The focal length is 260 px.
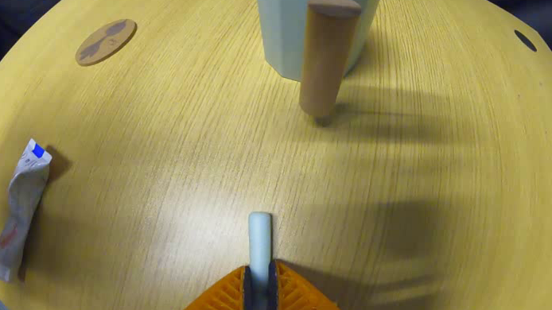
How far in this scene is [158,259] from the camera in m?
0.138

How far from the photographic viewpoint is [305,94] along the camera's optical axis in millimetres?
137

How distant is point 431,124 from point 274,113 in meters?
0.120

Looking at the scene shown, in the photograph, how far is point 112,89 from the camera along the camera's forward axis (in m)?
0.192

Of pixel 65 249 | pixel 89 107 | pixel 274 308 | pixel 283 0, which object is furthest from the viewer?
pixel 89 107

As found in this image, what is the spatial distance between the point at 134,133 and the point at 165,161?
0.138 ft

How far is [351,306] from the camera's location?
12.4cm

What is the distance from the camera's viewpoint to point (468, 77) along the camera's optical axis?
18.6 centimetres

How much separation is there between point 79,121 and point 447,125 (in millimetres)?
314

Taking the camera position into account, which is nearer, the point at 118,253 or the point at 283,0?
the point at 283,0

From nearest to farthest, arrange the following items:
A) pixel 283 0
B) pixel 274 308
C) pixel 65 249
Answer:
pixel 274 308 → pixel 283 0 → pixel 65 249

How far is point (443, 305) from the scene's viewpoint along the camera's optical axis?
11.8 cm

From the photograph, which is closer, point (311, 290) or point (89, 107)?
point (311, 290)

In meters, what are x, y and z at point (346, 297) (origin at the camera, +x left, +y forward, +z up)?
(-0.044, 0.127, -0.096)

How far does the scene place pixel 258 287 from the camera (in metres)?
0.124

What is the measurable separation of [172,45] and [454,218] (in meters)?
0.285

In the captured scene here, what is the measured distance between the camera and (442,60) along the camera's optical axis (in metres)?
0.193

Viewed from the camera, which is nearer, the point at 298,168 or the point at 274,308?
the point at 274,308

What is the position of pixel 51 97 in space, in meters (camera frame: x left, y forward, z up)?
(0.252, 0.198, 0.080)

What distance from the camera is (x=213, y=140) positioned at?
0.549 ft

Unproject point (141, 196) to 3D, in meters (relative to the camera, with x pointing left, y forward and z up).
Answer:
(0.091, 0.154, -0.032)

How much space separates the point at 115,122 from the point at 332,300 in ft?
0.709

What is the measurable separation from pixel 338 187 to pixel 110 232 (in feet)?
0.523
